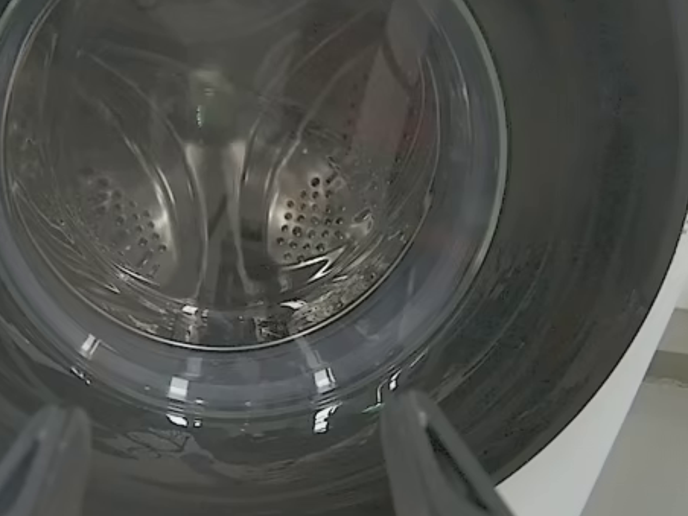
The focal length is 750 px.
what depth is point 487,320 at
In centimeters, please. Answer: 42.3 centimeters
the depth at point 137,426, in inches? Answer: 16.0 inches
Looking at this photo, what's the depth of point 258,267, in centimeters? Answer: 43.9 centimeters
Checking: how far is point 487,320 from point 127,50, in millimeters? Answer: 242 millimeters
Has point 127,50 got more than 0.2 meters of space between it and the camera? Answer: Yes
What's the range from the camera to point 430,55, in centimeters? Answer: 38.6 centimeters
